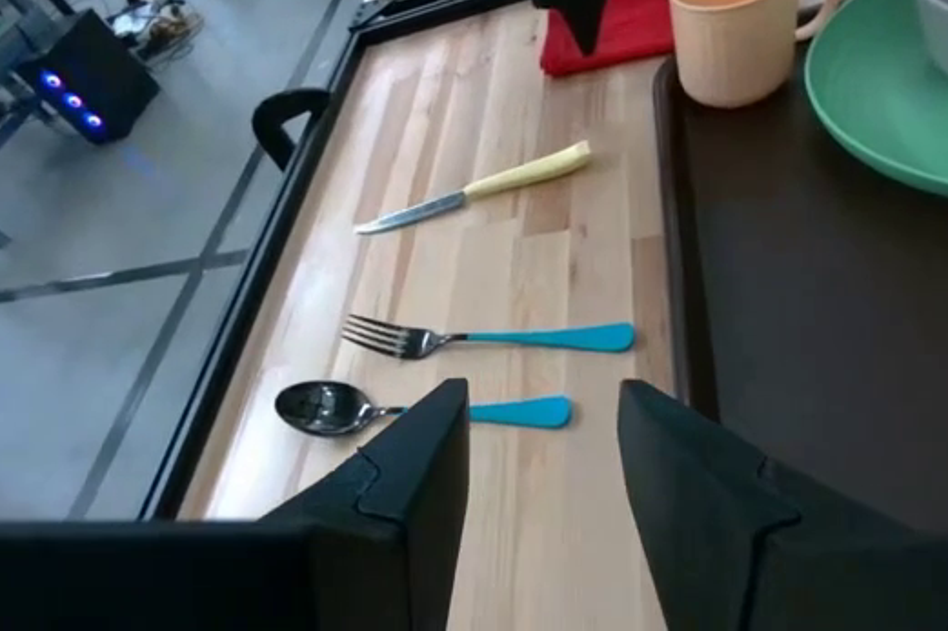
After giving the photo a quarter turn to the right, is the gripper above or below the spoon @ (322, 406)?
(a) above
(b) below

b

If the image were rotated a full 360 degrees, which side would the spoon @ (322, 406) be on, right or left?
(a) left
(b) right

a

